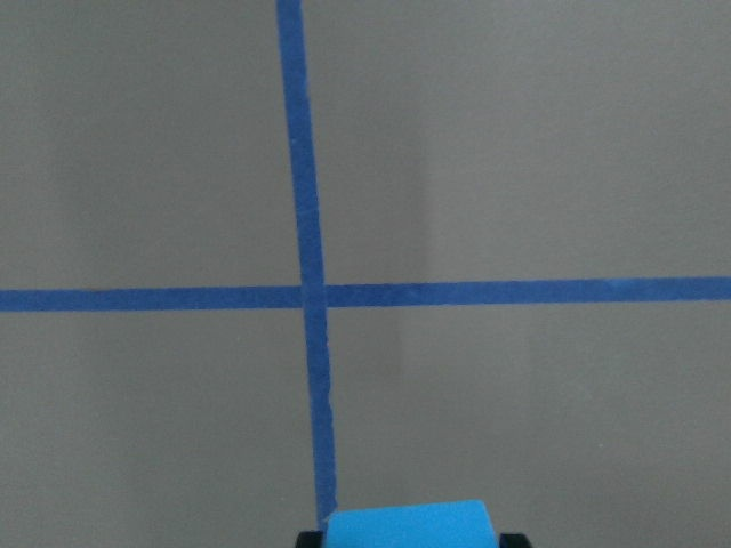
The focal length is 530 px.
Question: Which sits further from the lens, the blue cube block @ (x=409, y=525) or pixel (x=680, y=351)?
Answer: Pixel (x=680, y=351)

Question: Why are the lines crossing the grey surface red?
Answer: They aren't red; they're blue.

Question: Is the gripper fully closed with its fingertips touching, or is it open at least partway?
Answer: It is open at least partway, with its dark fingertips apart on either side of a bright blue object.

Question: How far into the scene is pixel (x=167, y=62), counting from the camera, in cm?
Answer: About 21.2 cm

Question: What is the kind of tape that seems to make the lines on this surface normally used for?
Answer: Tape like that is normally used for marking out areas or masking edges when painting.

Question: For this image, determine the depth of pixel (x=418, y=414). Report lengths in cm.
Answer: About 23.2 cm

